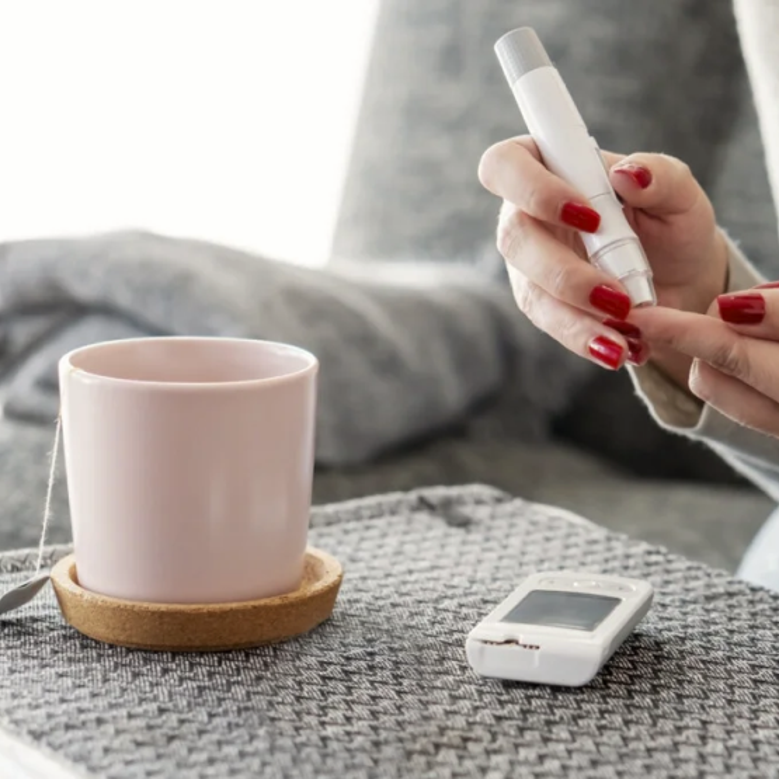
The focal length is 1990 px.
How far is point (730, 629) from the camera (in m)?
0.663
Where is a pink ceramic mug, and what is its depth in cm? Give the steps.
Location: (190, 468)
Edge pixels: (181, 338), (198, 602)
Apparent span = sqrt((198 - 181)**2 + (602 - 338)**2) = 265 px
Real span ~ 8.4 cm
Distance from the camera = focal length * real span / apparent span = 1990 * 8.4 / 265 = 63.1 cm
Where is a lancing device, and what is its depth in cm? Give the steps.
Location: (574, 159)
Edge pixels: (510, 32), (647, 305)
Apparent span = sqrt((647 - 510)**2 + (305 - 32)**2) = 305 px
Real span ~ 10.6 cm
Distance from the camera = focal length * real span / apparent span = 1990 * 10.6 / 305 = 69.2 cm
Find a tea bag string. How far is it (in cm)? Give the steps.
Location: (49, 493)
Edge pixels: (37, 574), (59, 414)
Apparent span = sqrt((59 - 37)**2 + (574 - 414)**2) = 162 px
Real span ~ 5.4 cm
Distance from the camera = focal length * real span / apparent span = 1990 * 5.4 / 162 = 66.3 cm
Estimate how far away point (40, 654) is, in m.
0.624
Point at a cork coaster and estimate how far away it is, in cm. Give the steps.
Location: (200, 616)
Edge pixels: (65, 619), (331, 608)
Apparent span = sqrt((331 - 65)**2 + (619 - 608)**2) = 266 px
Real span ~ 8.4 cm
Distance from the camera = focal length * real span / apparent span = 1990 * 8.4 / 266 = 62.8 cm
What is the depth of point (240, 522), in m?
0.630
